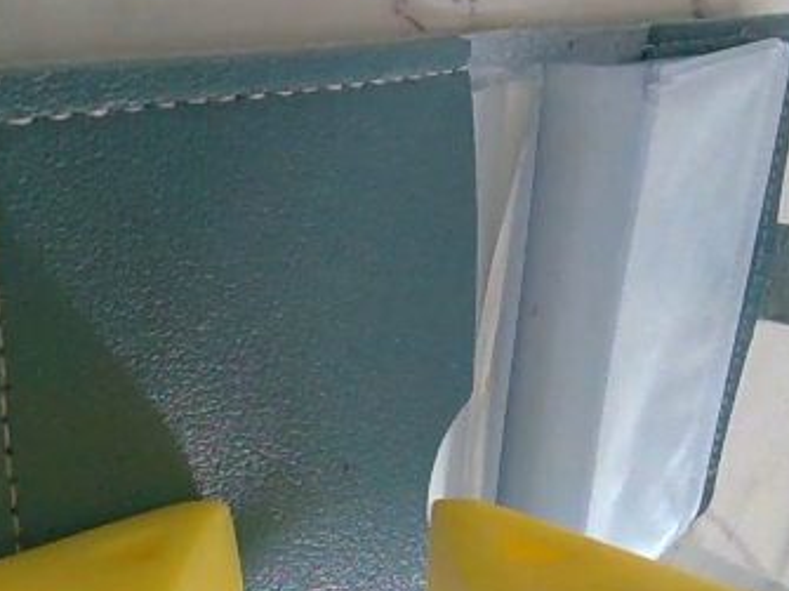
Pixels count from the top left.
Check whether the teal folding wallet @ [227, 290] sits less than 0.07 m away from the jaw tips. Yes
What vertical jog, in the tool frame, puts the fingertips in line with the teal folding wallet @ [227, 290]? Up by 0.027 m
